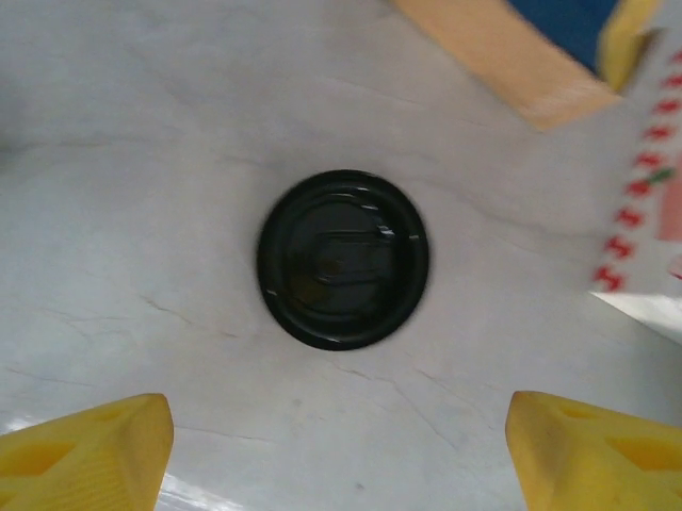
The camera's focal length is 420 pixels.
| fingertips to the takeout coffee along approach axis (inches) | 5.3 |
